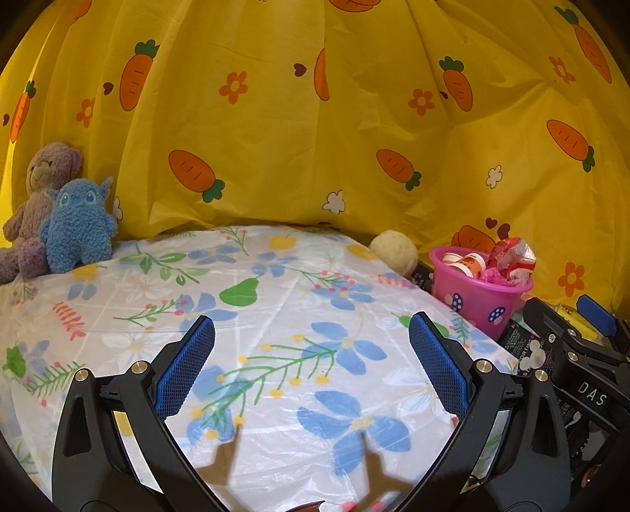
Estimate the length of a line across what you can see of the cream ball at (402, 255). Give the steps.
Real span ≈ 13.3 cm
Edges: (378, 235), (416, 267)
Span in pixels = √((416 − 378)² + (267 − 235)²) = 50 px
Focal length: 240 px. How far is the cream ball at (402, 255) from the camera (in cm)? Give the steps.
Distance = focal length × real span ÷ span in pixels = 240 × 13.3 ÷ 50 = 63.8 cm
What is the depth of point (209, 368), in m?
0.216
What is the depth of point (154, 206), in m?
0.442
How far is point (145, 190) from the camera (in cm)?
39.6
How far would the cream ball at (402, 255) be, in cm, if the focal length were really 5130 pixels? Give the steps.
Distance = focal length × real span ÷ span in pixels = 5130 × 13.3 ÷ 50 = 1364.6 cm
